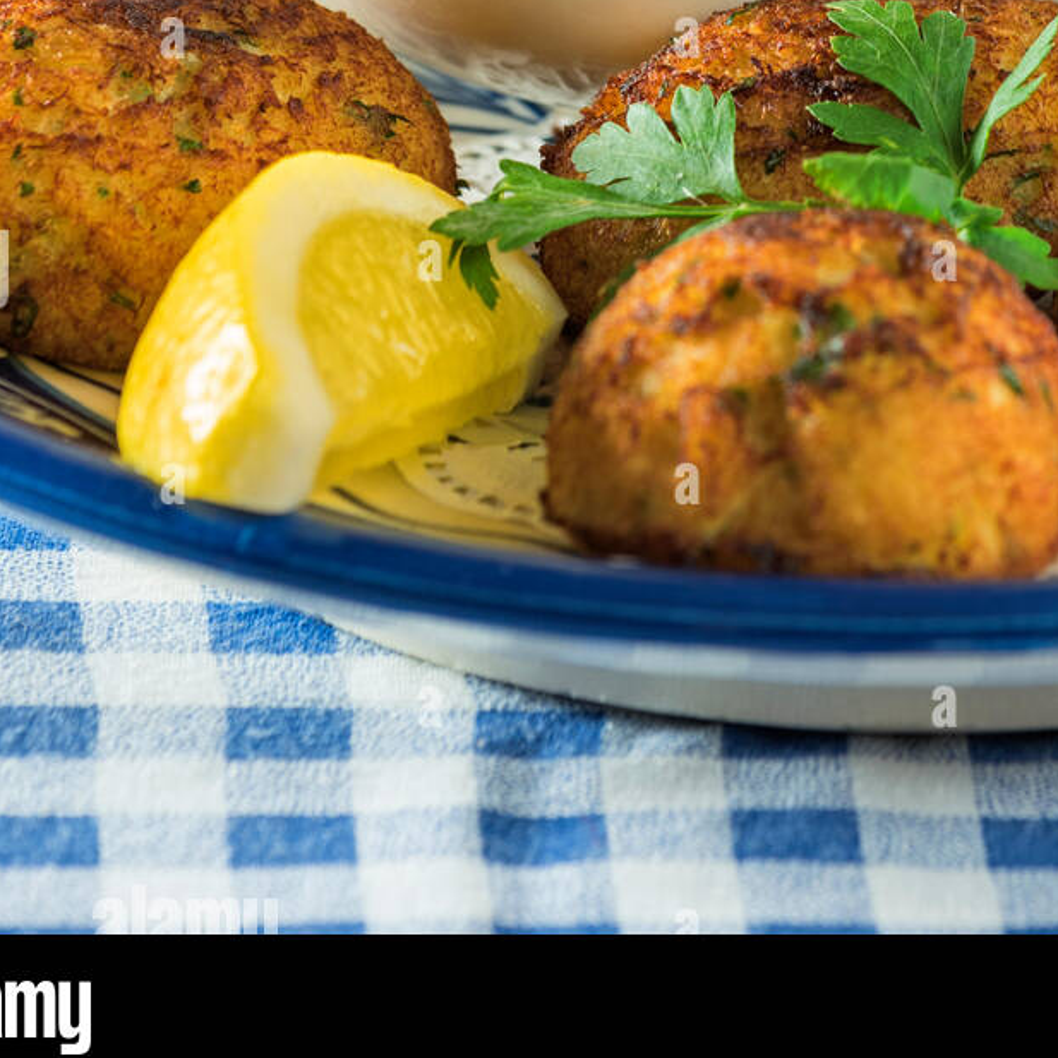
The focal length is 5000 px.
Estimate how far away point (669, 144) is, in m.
0.465
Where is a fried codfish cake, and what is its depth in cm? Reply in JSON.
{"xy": [796, 69], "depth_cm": 47.7}
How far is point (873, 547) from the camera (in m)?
0.430
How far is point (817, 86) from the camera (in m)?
0.476
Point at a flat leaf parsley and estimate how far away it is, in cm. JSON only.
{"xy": [856, 174], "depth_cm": 45.8}
